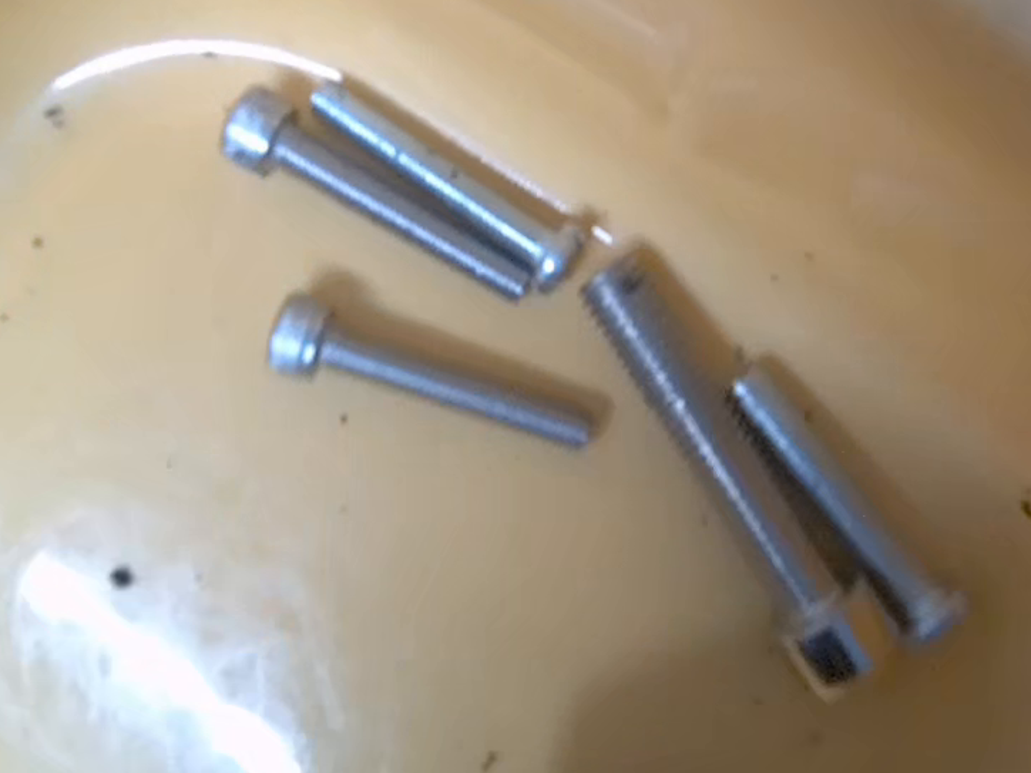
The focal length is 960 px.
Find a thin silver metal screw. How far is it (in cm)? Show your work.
Location: (537, 235)
Endpoints: (336, 83), (570, 267)
Size in pixels = √((570 − 336)² + (267 − 83)²) = 298 px
Real size ≈ 3.1 cm
Distance = focal length × real size / size in pixels = 960 × 3.1 / 298 = 10.0 cm
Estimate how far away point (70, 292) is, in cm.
10.7
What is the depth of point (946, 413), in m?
0.103
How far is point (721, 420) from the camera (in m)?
0.102
